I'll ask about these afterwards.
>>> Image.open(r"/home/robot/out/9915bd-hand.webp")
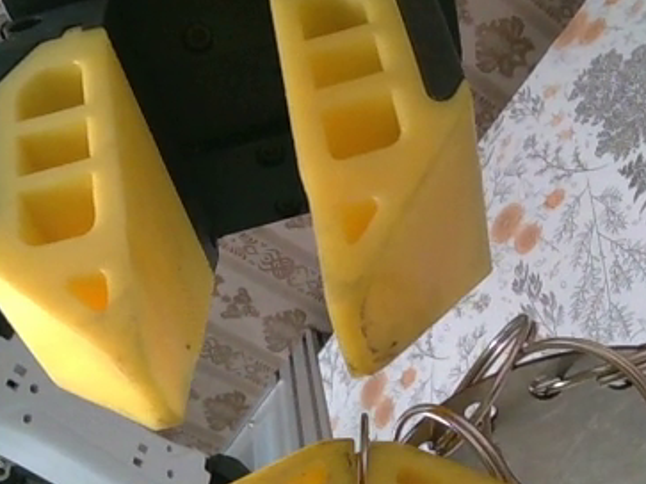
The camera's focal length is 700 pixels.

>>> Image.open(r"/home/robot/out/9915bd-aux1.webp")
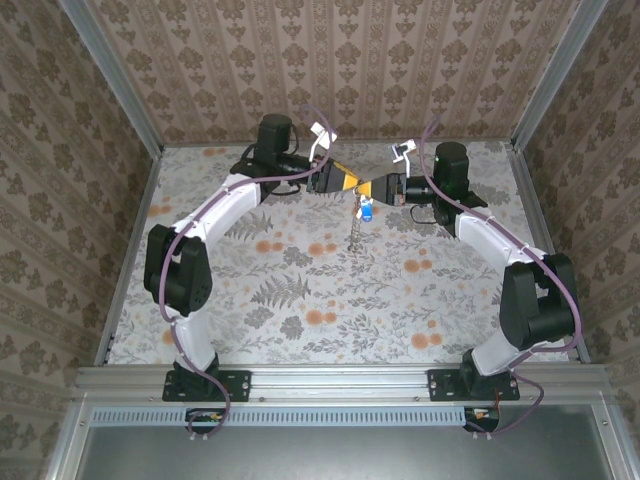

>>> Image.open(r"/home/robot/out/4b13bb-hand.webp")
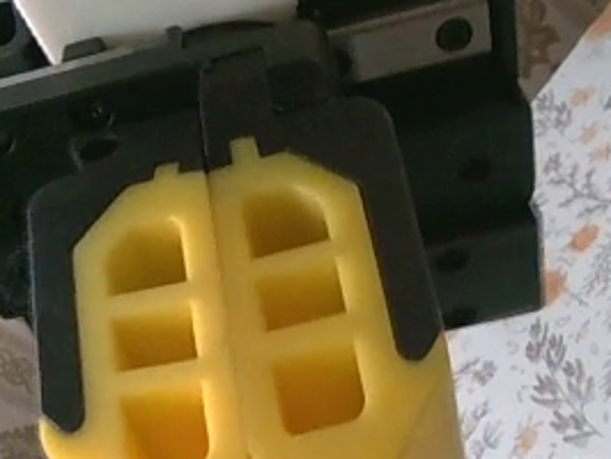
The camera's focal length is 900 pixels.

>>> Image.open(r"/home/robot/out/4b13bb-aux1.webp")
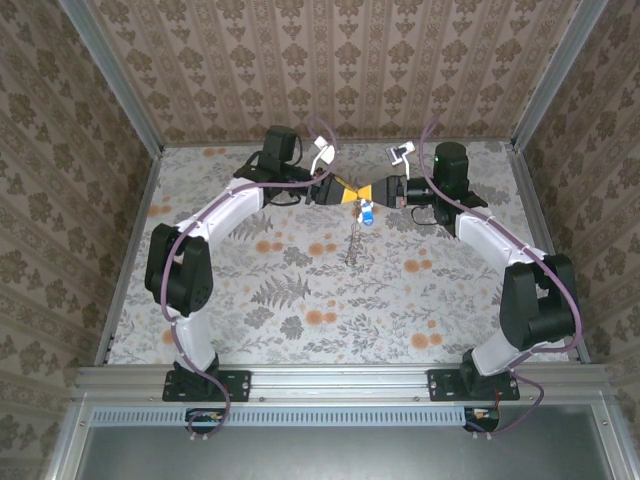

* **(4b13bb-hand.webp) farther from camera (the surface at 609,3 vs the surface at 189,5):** the surface at 609,3
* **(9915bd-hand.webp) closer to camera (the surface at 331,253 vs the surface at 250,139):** the surface at 331,253
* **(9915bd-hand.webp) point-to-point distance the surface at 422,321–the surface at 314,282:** 757 millimeters
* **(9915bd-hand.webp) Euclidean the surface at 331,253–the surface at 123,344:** 28 millimeters
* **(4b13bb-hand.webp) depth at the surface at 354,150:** 121 millimeters
